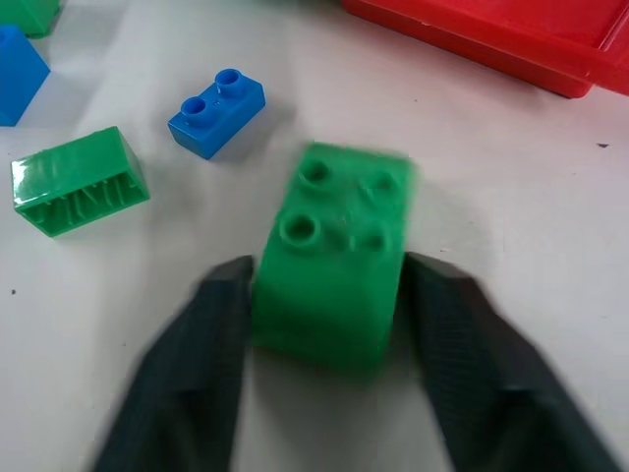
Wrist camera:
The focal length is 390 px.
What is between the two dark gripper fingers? A green brick
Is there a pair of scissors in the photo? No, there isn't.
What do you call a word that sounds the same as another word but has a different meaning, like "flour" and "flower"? It is called a homophone.
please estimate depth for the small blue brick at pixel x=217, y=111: ~13.5 cm.
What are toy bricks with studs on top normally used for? They are used for snapping together to build things in play.
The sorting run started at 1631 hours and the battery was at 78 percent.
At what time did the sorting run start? The sorting run started at 1631 hours.
